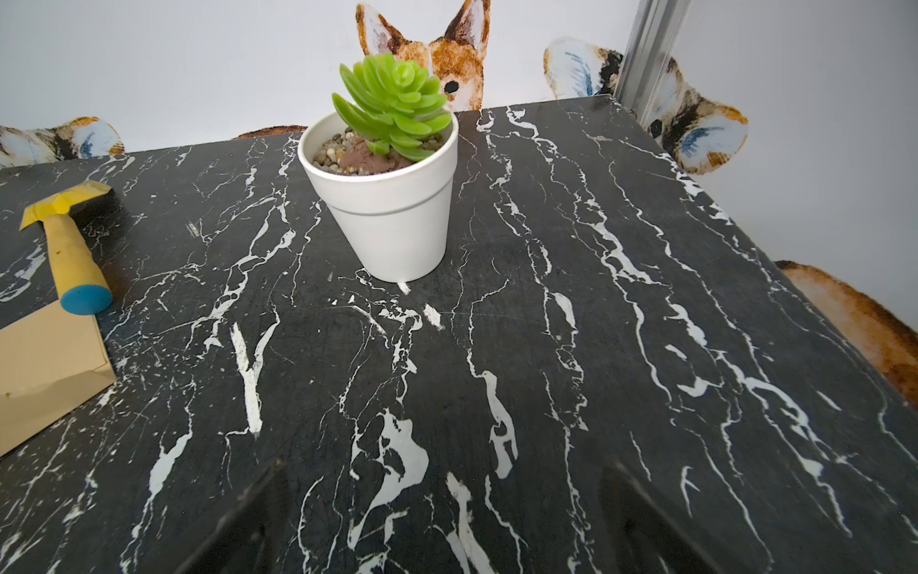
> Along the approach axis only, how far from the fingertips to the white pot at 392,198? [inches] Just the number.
4.2
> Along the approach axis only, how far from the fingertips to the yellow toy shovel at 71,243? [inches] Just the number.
6.3
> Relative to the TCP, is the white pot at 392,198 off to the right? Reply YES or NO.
NO
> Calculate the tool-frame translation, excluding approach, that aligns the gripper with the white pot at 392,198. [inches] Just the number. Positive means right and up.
(-1.1, 2.1)
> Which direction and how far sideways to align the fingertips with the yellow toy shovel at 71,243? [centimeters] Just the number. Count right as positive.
-27.8
